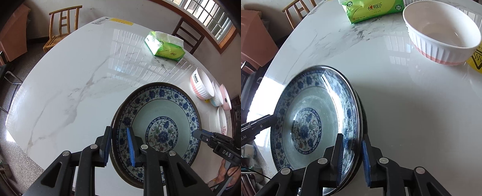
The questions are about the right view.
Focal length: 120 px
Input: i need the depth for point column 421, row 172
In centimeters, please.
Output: 6.1
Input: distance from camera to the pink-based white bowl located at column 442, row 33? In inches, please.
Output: 6.0
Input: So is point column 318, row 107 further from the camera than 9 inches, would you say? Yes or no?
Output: no
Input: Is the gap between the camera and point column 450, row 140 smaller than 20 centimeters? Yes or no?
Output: yes
